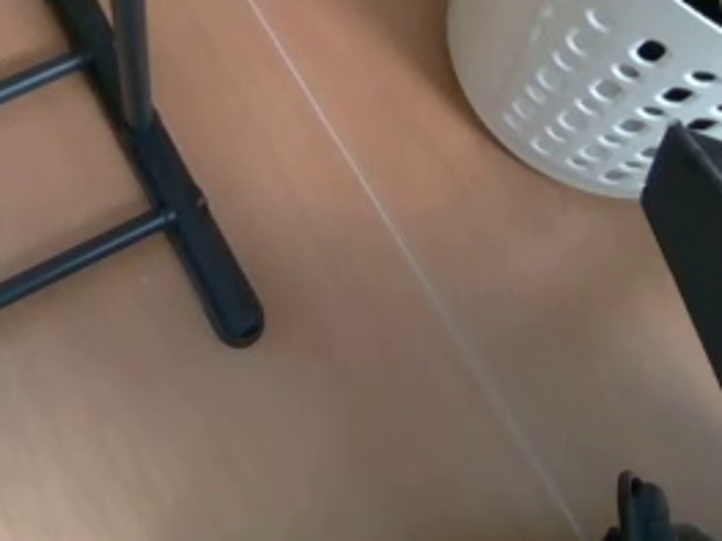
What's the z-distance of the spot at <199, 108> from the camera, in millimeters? 786mm
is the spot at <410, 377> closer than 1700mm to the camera Yes
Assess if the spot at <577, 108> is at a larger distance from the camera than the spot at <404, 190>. No
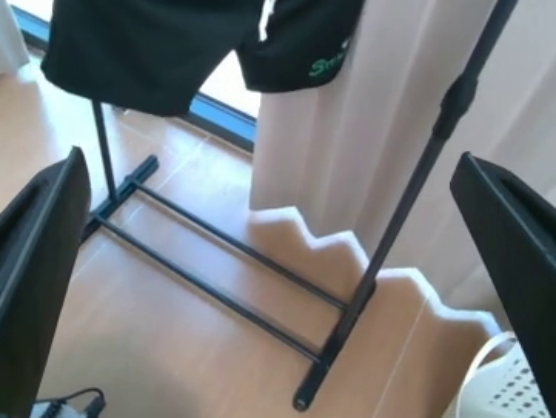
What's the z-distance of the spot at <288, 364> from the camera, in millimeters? 1253mm
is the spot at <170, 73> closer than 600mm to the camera No
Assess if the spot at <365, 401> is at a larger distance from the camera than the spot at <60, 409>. Yes
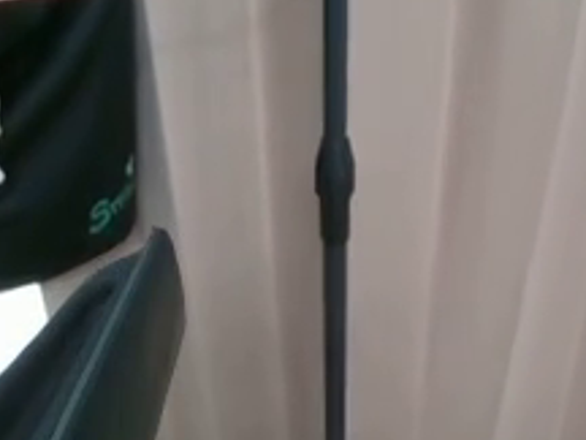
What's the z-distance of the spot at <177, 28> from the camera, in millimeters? 977mm
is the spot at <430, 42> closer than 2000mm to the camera Yes
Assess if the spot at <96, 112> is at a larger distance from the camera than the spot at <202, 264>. No
